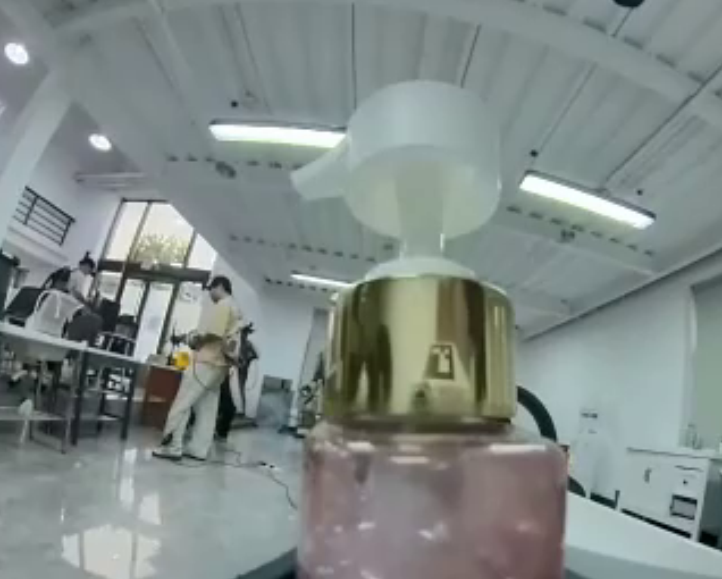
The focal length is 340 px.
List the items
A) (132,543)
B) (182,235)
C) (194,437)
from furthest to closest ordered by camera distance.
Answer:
(182,235), (194,437), (132,543)

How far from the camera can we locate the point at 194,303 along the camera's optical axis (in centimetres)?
675.6

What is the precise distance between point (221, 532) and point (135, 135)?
363.8 cm

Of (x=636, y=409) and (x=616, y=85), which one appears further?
(x=636, y=409)

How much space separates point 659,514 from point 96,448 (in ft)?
16.20

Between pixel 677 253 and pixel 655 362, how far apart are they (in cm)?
129.1

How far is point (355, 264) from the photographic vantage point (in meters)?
5.57

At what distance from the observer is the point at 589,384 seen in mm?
4154

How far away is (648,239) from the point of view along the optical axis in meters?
3.07

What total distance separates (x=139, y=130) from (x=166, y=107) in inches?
19.80

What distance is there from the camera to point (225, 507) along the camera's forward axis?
1.78 metres

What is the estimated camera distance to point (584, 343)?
4.55m

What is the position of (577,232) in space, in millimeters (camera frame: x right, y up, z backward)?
(2288, 704, -3335)

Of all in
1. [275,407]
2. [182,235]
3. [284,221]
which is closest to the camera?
[284,221]

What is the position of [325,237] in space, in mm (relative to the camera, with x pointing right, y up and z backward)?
(-497, 743, -4982)

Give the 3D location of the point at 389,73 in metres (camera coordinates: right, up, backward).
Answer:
(0.167, 1.534, -2.341)

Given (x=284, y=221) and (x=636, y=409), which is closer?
(x=636, y=409)

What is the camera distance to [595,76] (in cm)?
183.5

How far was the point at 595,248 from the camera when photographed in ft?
10.75

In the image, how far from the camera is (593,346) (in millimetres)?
4321

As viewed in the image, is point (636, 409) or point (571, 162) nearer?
point (571, 162)

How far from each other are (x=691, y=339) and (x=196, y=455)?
5205 millimetres

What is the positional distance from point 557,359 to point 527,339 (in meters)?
1.17
